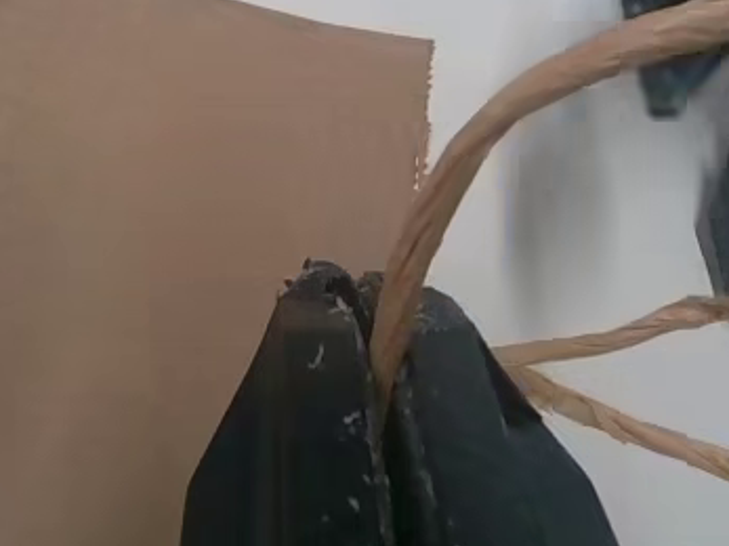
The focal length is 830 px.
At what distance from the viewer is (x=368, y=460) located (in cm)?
6.3

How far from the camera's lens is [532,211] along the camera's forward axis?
230 millimetres

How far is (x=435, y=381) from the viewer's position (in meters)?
0.070

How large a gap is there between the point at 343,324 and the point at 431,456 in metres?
0.016

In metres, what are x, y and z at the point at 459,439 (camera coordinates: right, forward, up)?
(0.007, 0.065, -0.013)

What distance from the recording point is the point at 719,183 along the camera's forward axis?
229 millimetres

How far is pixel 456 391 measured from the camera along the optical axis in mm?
69

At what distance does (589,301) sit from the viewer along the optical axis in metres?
0.210

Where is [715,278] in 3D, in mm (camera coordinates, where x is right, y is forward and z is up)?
(86, 215, -1)

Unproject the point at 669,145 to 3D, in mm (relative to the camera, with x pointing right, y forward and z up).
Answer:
(87, 245, 37)

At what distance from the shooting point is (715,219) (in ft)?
0.733

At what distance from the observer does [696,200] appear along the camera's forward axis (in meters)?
0.232

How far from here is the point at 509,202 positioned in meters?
0.231
